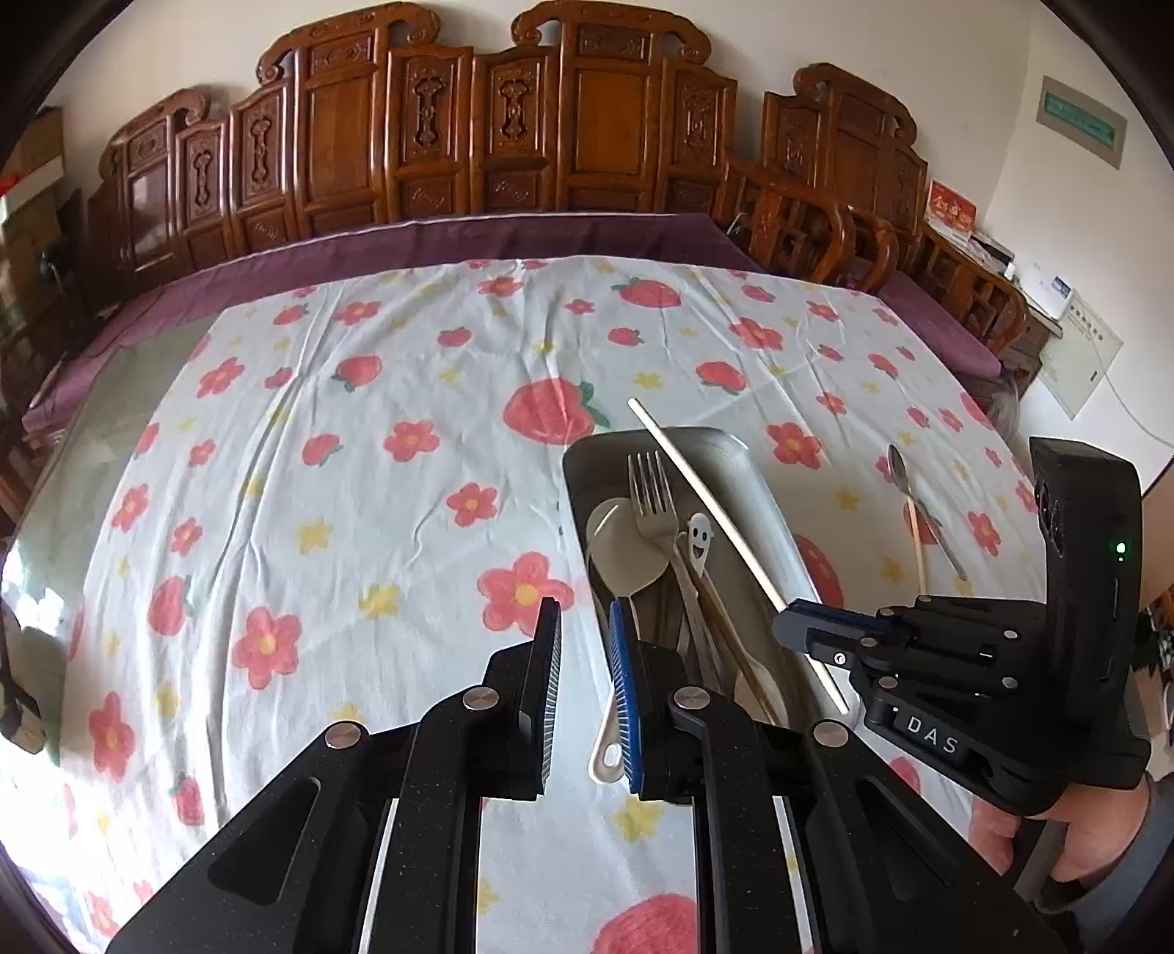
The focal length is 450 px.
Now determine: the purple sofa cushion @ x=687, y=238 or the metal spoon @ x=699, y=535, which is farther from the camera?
the purple sofa cushion
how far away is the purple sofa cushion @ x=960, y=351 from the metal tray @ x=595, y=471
around 1133 mm
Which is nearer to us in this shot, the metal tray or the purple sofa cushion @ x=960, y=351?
the metal tray
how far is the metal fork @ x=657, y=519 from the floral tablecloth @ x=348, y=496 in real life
around 215 mm
